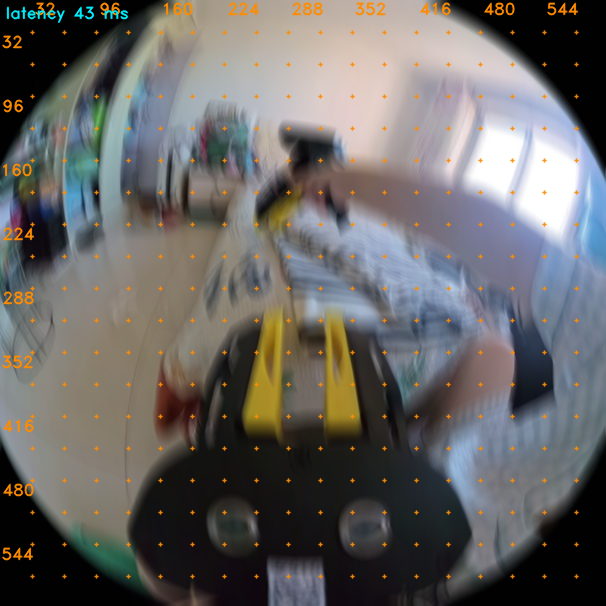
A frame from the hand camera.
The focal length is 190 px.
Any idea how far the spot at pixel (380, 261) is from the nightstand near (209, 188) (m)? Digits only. 1.730
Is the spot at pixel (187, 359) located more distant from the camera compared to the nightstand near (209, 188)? No
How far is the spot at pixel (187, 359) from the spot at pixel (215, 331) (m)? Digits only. 0.056
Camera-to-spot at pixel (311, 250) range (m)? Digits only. 0.325
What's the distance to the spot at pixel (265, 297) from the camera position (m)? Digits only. 0.198
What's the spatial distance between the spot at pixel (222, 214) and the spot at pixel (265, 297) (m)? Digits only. 1.865
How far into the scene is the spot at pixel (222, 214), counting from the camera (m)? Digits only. 1.655
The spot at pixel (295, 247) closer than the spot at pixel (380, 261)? Yes
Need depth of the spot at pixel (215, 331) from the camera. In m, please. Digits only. 0.184
